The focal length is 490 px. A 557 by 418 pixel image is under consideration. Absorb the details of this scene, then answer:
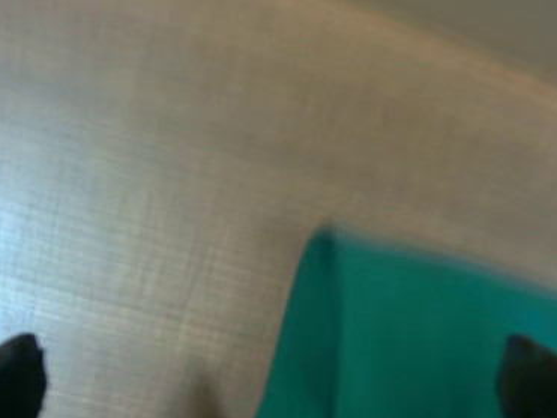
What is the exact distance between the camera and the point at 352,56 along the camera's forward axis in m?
0.24

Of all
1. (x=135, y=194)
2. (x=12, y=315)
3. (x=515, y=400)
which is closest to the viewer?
(x=515, y=400)

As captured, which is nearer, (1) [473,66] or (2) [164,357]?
(2) [164,357]

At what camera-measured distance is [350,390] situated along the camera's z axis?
0.19 m

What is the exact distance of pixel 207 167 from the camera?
20.8cm

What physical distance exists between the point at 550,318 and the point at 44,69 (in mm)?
248

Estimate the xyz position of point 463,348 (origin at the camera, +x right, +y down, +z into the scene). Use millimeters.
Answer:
(77, 58, 207)

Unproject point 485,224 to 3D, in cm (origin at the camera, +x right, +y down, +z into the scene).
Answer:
(9.6, 0.7, 22.6)

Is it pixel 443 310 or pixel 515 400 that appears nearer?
pixel 515 400

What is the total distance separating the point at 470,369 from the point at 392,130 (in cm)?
11.0

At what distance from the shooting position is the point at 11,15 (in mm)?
209

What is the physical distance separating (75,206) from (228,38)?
0.10 meters

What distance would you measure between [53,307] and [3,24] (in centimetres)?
12.6

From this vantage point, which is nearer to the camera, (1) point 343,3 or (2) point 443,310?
(2) point 443,310

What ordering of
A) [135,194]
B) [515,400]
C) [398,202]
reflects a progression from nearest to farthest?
[515,400] → [135,194] → [398,202]

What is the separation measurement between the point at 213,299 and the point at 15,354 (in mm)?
110

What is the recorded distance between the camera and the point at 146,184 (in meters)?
0.20

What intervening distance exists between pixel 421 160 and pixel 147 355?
0.15m

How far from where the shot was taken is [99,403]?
6.92 inches

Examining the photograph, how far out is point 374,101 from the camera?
23.3 cm

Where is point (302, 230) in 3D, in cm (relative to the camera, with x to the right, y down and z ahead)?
(1.0, 0.9, 20.8)

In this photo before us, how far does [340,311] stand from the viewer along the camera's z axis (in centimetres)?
20.1

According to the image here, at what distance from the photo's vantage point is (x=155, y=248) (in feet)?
0.64
